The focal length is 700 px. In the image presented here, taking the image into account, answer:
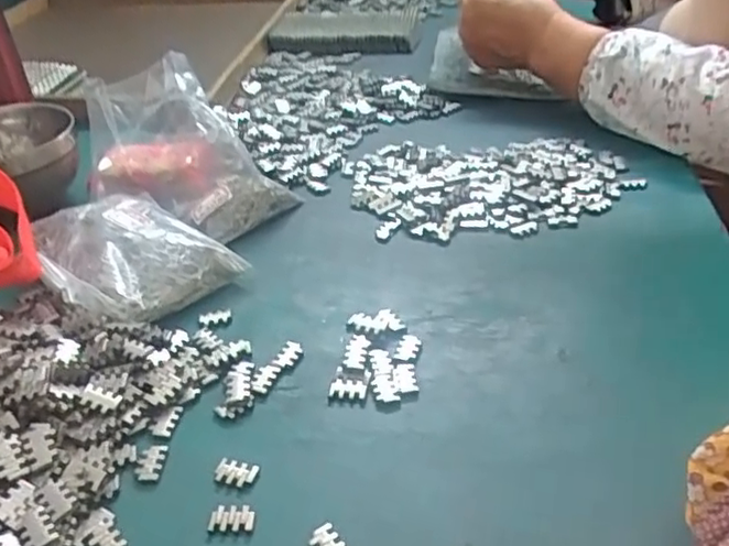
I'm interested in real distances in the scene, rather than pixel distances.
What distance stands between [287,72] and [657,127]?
0.37 metres

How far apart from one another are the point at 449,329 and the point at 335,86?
1.209 feet

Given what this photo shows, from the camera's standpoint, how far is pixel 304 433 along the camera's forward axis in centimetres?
35.4

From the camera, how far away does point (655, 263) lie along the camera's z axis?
0.45 meters

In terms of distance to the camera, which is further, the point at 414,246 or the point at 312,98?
the point at 312,98

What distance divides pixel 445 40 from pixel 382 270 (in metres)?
0.41

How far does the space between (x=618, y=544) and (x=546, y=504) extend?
0.108 feet

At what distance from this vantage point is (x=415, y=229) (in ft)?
1.62

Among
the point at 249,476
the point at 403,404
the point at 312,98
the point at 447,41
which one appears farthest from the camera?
the point at 447,41

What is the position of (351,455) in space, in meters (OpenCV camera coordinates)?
(-0.006, 0.088, 0.340)

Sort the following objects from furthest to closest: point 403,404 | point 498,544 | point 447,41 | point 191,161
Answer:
point 447,41 → point 191,161 → point 403,404 → point 498,544

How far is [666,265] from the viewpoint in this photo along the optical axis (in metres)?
0.45

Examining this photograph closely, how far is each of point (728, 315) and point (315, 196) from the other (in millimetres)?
294

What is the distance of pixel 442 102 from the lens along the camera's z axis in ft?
2.12

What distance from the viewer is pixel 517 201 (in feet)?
1.65

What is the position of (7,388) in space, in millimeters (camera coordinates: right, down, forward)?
(-175, 57, 344)

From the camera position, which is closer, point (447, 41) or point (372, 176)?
point (372, 176)

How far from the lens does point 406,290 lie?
0.44 metres

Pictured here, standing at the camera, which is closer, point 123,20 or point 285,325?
point 285,325

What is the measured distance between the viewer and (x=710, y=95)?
0.51 m

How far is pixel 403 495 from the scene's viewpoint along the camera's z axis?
318mm

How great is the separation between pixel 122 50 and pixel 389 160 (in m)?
0.57

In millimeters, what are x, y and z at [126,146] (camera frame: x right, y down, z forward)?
(-189, -100, 557)
